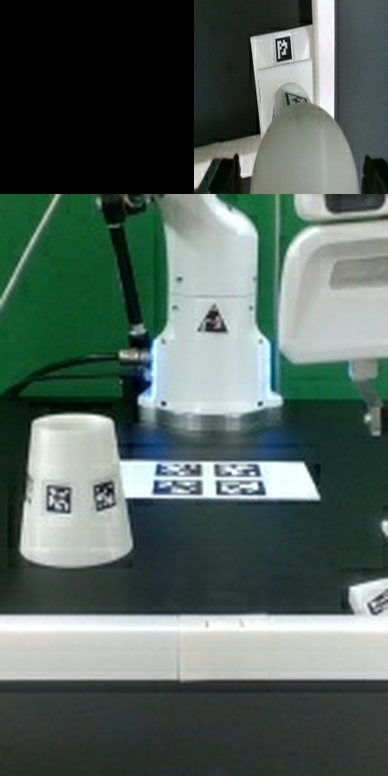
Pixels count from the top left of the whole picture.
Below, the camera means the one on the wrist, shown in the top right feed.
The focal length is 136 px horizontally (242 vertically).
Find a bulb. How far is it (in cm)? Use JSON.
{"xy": [302, 147], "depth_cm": 6.3}
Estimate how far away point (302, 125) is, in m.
0.067
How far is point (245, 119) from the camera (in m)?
0.210
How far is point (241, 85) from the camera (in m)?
0.200
